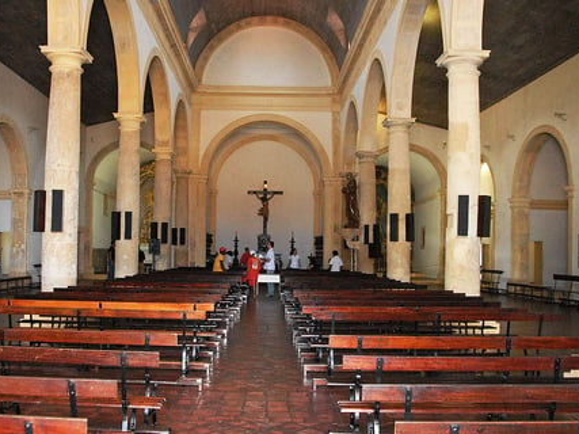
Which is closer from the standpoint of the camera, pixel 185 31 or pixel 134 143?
pixel 134 143

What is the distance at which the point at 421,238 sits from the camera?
32.5 metres

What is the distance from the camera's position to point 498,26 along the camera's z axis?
16578 mm

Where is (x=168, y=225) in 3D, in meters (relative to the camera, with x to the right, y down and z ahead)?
(-3.90, 0.28, 21.10)

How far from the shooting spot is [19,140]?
63.5 ft

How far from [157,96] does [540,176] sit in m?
12.1

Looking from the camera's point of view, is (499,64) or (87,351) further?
(499,64)

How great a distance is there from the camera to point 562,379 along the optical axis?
209 inches

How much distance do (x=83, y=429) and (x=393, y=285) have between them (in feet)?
33.8

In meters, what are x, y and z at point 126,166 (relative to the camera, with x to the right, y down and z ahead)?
(-3.93, -1.23, 15.74)

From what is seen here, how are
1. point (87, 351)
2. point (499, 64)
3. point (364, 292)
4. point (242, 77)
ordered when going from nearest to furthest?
1. point (87, 351)
2. point (364, 292)
3. point (499, 64)
4. point (242, 77)

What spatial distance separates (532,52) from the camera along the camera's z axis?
17710 mm

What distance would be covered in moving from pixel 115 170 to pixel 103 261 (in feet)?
14.0

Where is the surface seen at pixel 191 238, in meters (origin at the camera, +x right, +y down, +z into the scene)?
(-4.08, 0.88, 27.35)

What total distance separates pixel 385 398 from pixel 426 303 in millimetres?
4905

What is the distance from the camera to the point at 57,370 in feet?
18.6

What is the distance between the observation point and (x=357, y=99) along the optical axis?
22.3 m

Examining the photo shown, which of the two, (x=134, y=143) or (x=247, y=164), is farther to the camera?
(x=247, y=164)

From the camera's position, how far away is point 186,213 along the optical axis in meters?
26.8

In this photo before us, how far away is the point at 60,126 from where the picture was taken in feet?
35.2

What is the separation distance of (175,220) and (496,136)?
12.9 m

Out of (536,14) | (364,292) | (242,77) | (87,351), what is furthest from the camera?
(242,77)

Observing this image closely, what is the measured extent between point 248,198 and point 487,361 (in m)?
27.5
